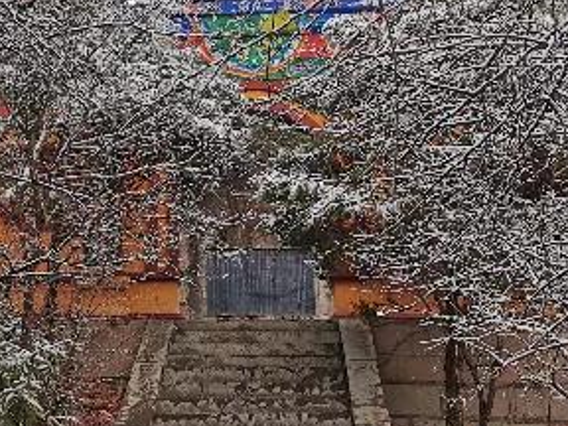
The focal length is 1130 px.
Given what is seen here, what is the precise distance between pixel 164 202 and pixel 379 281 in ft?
8.98

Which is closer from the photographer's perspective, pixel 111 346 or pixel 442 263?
pixel 442 263

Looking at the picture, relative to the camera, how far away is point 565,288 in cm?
557

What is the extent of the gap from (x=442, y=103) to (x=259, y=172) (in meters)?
9.11

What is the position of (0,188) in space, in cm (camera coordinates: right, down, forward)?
(-256, -22, 1006)

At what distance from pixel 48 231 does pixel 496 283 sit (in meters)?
4.22

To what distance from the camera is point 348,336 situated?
43.3 ft

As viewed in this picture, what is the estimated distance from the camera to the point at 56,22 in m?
4.93

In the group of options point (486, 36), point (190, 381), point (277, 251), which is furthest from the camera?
point (277, 251)

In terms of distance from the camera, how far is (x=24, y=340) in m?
8.56

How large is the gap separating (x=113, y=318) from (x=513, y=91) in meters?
9.12

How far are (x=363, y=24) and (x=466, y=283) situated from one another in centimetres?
366

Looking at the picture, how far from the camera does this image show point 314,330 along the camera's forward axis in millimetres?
13624

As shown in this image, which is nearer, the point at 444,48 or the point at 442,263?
the point at 444,48

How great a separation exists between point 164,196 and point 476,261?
18.9ft

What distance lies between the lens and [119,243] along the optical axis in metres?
10.7

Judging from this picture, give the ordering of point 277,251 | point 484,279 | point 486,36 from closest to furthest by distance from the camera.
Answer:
point 486,36
point 484,279
point 277,251

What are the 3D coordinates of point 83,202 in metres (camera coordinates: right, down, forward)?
(-1.55, -0.08, 8.63)

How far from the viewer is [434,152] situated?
17.9 feet

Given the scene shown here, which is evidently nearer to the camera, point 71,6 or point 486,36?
point 486,36

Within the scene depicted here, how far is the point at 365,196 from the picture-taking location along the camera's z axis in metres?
11.1

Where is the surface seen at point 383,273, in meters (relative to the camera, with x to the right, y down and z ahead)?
(0.93, 0.57, 10.84)

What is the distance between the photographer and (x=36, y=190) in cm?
913
